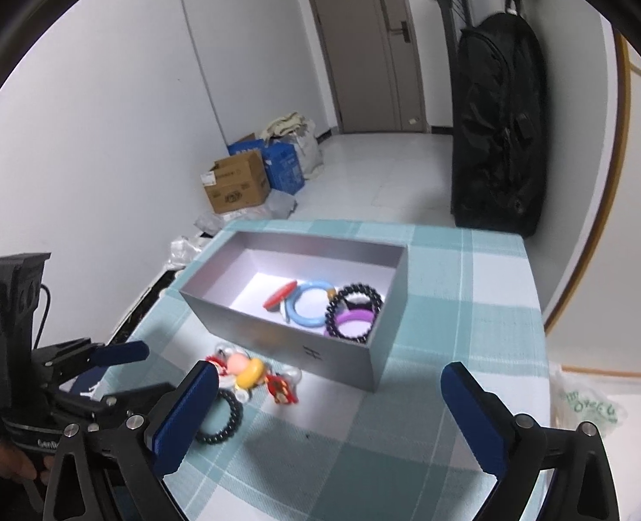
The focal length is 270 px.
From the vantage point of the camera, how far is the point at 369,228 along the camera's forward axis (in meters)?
0.342

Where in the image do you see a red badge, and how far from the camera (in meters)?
(281, 294), 0.248 meters

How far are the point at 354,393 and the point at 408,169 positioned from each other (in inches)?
61.32

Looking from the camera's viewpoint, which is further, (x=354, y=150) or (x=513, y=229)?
(x=354, y=150)

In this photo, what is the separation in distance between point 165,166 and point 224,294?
1.040 meters

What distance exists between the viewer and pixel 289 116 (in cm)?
137.0

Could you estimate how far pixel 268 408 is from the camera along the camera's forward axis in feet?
0.594

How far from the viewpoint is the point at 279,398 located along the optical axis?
180 mm

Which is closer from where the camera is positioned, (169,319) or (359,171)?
(169,319)

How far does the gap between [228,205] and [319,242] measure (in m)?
1.071

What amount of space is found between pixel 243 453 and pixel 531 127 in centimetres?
51.6

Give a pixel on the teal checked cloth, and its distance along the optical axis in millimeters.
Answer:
(432, 462), 123 millimeters

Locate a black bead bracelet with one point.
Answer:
(353, 312)

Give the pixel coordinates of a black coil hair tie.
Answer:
(222, 417)

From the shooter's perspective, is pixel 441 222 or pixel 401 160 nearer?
pixel 441 222

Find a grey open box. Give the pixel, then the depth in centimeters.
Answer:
(281,327), 16.5 centimeters

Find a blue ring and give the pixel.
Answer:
(309, 306)

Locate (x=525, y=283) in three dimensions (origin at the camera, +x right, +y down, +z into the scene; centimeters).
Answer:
(20.5, 1.8, 21.0)

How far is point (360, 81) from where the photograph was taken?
2.023 metres

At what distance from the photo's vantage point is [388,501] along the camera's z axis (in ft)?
0.359

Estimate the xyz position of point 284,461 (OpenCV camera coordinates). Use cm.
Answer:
(-2.6, 13.7, 14.5)

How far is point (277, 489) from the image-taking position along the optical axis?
0.420 feet

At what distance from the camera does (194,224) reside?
119.4 cm
